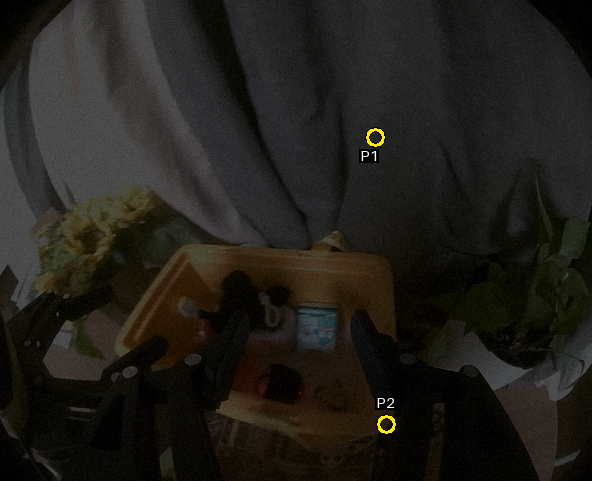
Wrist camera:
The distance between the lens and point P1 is 15.9 centimetres.
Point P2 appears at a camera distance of 12.3 centimetres.
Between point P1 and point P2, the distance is 22.2 centimetres.
